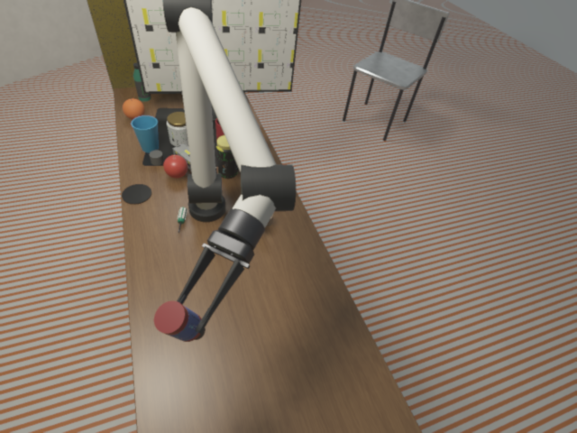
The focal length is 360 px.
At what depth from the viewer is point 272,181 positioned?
24.12 inches

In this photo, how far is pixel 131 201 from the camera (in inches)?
43.51

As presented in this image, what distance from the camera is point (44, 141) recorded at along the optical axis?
2.426 metres

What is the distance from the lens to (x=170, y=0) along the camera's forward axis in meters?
0.709

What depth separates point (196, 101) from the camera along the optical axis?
2.782 ft

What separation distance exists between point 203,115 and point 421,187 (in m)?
1.955

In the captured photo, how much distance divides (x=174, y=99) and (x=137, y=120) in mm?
339

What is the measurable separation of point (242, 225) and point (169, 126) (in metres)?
0.822

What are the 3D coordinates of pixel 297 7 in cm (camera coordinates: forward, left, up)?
(126.6, -3.4, 74.3)

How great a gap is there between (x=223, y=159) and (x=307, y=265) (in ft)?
1.460

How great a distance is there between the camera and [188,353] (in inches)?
32.05

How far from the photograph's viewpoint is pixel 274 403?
0.759 meters

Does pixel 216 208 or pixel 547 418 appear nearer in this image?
pixel 216 208

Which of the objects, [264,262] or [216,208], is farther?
[216,208]

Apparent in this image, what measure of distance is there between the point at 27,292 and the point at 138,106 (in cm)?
106.8

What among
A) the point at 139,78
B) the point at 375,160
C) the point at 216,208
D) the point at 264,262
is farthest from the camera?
the point at 375,160

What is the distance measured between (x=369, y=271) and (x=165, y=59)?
1405mm

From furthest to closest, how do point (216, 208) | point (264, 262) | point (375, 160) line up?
point (375, 160) → point (216, 208) → point (264, 262)

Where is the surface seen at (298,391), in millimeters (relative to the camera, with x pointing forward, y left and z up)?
(780, -23, -385)

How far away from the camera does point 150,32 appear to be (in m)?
1.229

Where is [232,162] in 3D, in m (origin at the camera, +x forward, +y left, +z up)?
(1.170, 0.185, 0.177)

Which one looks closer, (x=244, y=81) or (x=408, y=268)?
(x=244, y=81)

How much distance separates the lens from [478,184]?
2546 millimetres
